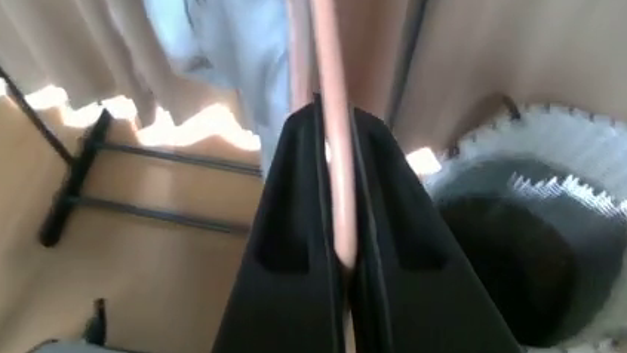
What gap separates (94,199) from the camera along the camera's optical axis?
3.743 feet

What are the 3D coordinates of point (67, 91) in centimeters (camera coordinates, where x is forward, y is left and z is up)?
(122.3, 64.9, 22.4)

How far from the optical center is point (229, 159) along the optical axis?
120.3cm

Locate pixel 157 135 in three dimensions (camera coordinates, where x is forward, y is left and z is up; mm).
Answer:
(1220, 403, 106)

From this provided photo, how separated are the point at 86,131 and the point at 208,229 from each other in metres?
0.417

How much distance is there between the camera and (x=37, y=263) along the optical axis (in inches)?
42.50

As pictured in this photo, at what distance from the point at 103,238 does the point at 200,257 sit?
0.774ft

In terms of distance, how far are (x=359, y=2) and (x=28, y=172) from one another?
35.75 inches

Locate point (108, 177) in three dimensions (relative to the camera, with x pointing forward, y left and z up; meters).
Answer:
(1.180, 0.512, -0.001)

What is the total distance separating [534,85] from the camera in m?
0.921

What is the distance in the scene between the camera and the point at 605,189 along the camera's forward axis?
897mm

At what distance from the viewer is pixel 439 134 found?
3.637 feet

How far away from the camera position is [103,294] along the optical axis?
3.480 feet

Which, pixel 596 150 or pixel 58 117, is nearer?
pixel 596 150

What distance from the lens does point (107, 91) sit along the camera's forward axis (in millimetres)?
1234

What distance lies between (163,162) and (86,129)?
222 millimetres

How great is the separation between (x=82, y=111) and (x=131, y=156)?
18.5 centimetres

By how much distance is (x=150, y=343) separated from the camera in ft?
3.377

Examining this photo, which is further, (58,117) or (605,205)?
(58,117)

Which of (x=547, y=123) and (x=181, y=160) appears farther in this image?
(x=181, y=160)

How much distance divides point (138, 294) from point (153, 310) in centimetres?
5.0
